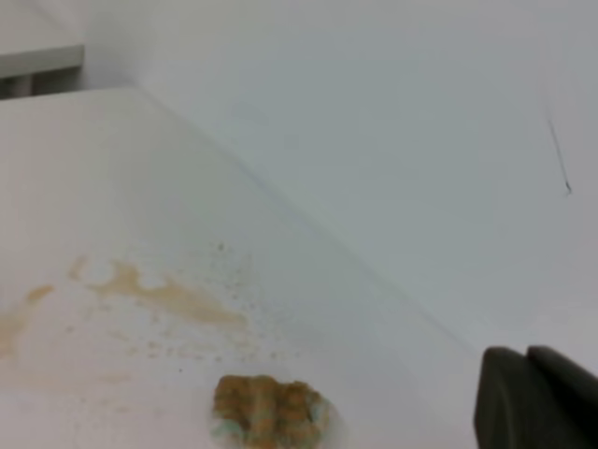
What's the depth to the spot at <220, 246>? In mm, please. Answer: The depth is 565 millimeters.
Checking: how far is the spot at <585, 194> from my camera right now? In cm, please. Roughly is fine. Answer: It's about 46 centimeters away.
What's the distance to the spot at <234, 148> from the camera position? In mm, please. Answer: Roughly 691 millimeters.
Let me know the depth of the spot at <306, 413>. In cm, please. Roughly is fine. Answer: 42 centimeters, roughly.
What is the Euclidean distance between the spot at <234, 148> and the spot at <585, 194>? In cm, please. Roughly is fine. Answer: Approximately 39 centimeters.
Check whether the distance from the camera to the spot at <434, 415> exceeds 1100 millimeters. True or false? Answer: false
